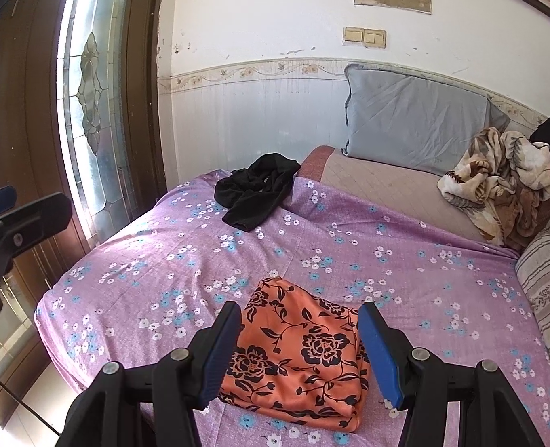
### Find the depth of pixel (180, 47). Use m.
1.037 metres

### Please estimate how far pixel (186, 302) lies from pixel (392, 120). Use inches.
33.8 inches

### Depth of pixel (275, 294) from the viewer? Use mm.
469 millimetres

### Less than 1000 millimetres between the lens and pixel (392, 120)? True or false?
True

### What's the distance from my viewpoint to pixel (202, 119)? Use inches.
47.0 inches

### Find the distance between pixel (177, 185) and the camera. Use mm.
1433 millimetres

